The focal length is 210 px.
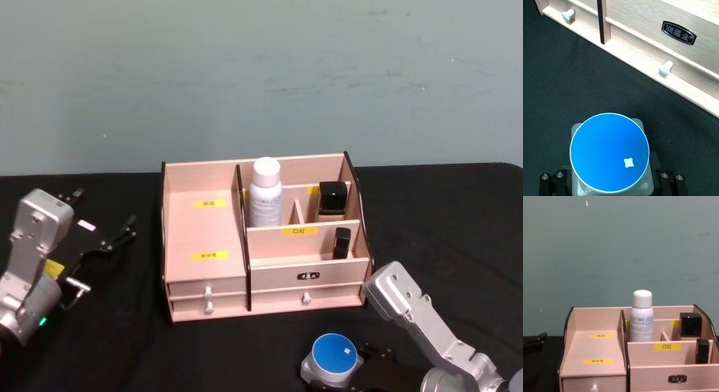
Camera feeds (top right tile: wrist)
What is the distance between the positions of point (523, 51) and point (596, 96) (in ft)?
0.375

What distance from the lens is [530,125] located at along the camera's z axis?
208 mm

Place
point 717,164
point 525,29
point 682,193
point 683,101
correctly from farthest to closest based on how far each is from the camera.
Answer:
point 525,29
point 683,101
point 717,164
point 682,193

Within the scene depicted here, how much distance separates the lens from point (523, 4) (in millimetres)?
294

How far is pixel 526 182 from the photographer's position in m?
0.182

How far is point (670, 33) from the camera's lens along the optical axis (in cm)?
18.3

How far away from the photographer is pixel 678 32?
178 mm

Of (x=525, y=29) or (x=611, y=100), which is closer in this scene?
(x=611, y=100)

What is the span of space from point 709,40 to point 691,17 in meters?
0.022

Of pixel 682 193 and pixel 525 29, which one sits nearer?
pixel 682 193

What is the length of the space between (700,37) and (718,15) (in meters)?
0.058

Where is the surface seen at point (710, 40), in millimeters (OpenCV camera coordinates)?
(67, -44, 165)

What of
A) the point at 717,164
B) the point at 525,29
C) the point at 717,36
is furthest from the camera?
the point at 525,29

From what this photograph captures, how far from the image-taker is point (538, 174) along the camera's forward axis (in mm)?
186

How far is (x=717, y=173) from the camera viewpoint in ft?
0.636

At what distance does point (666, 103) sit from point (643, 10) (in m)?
0.094

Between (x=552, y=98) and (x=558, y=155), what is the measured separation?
0.207ft

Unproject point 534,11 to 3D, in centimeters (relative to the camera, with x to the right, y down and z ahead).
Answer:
(-12.3, -12.3, 28.6)

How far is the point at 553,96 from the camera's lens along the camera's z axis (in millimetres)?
224

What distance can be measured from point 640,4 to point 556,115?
0.434ft

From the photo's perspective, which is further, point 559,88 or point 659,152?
point 559,88

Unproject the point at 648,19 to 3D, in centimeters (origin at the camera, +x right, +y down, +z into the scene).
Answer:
(2.4, -6.9, 18.8)

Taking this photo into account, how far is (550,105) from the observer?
219 mm
